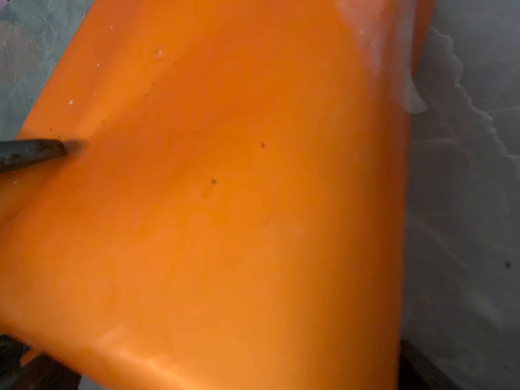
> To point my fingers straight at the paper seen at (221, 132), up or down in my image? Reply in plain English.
As shown by the wrist cam, the gripper reaches the paper seen at (221, 132) in aim by moving up.
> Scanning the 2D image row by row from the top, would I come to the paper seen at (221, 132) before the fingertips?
Yes.
